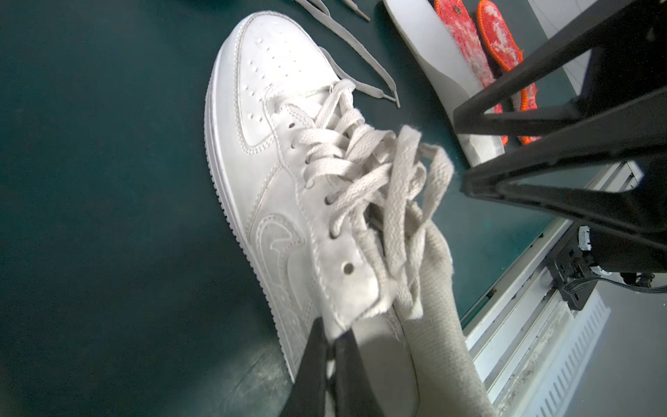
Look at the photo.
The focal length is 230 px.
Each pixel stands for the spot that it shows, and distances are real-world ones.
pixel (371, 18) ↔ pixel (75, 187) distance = 11.8 in
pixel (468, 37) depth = 12.4 in
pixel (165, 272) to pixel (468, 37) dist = 16.5 in
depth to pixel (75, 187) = 5.2 in
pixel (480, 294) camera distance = 9.4 in
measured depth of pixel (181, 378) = 5.3 in
